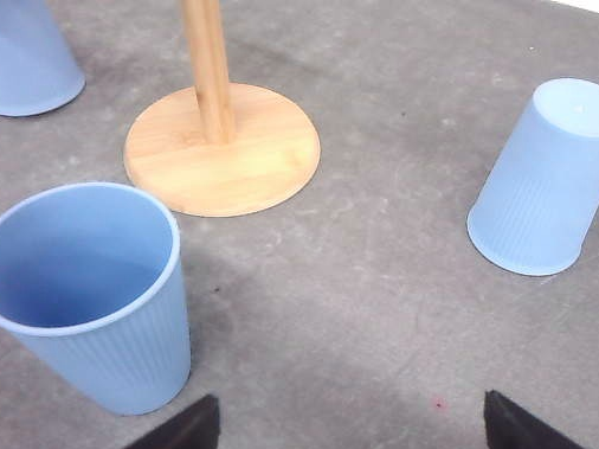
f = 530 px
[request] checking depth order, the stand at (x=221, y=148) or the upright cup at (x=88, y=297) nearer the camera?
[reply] The upright cup, by the look of it.
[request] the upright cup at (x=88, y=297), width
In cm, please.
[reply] Roughly 10.7 centimeters.
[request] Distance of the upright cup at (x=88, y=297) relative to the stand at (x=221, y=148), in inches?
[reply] I'd say 6.8 inches.
